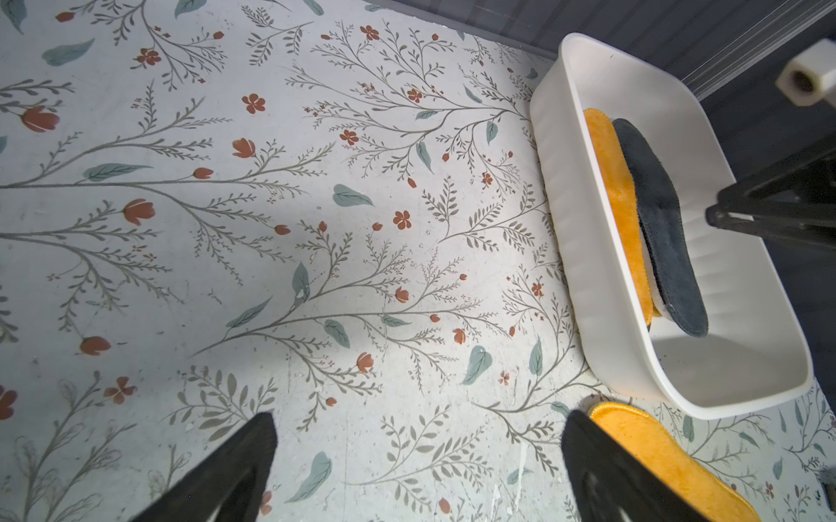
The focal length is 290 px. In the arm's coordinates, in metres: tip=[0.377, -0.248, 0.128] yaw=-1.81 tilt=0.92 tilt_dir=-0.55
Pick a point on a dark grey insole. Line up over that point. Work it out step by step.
Dark grey insole: at (660, 218)
Where the gripper would land: (354, 407)
Offset right in the picture ≈ 0.325 m
Offset up in the picture ≈ 0.176 m
Picture right, in the arm's axes = (cos(yaw), sin(yaw)) = (cos(-1.81), sin(-1.81)) = (-0.237, -0.972)
Picture up, in the arm's axes = (-sin(yaw), cos(yaw)) = (0.972, -0.237)
Move = offset right · picture right + offset up · picture up = 0.325 · (-0.237, -0.972) + 0.176 · (0.972, -0.237) = (0.094, -0.358) m
New position = tip + move = (0.377, -0.248) + (0.094, -0.358) = (0.471, -0.606) m
Distance to move = √(0.094² + (-0.358)²) = 0.370 m
Lined up already (within 0.02 m)? 0.370 ≥ 0.02, so no
